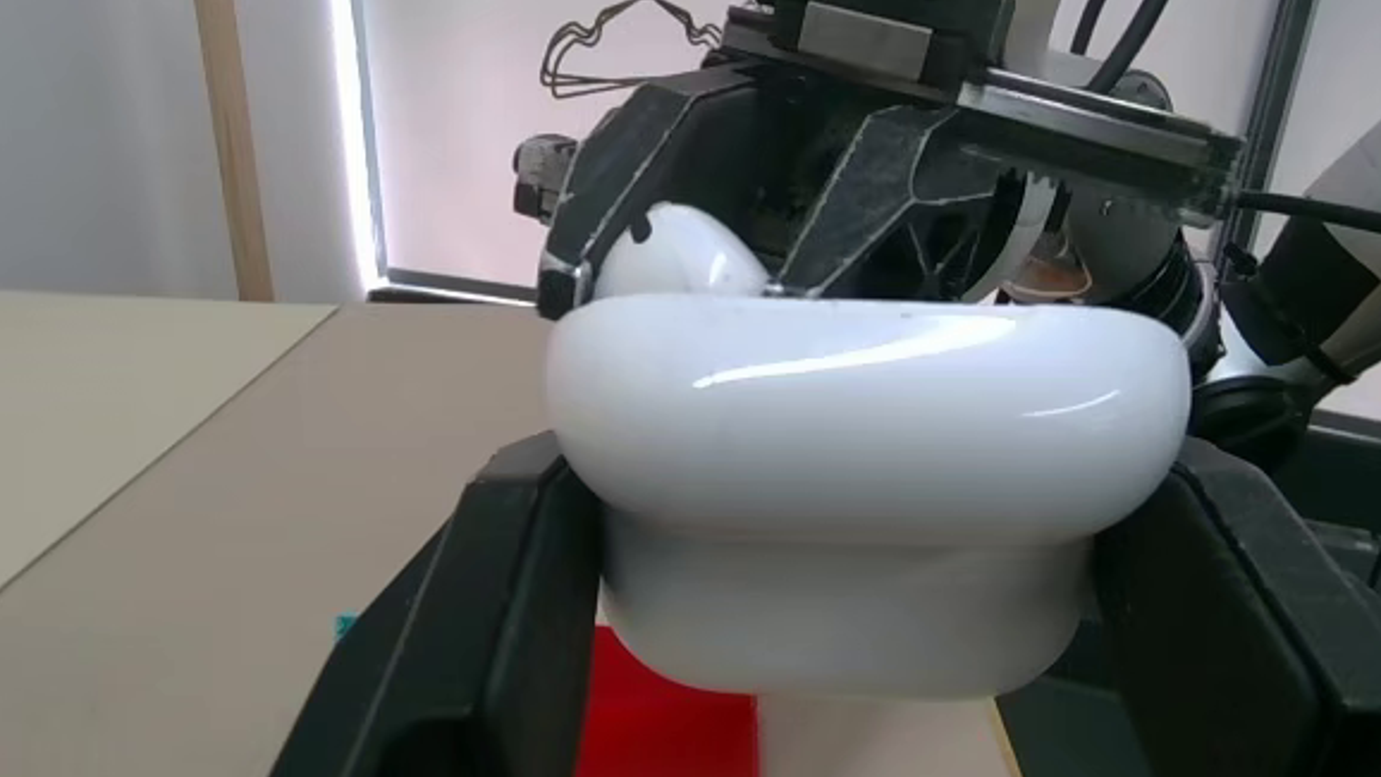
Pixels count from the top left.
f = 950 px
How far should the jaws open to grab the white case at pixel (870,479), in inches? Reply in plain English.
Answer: The true width of the white case at pixel (870,479) is 1.8 in.
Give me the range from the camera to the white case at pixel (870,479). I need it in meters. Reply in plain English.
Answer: Looking through the camera, the white case at pixel (870,479) is about 0.075 m away.
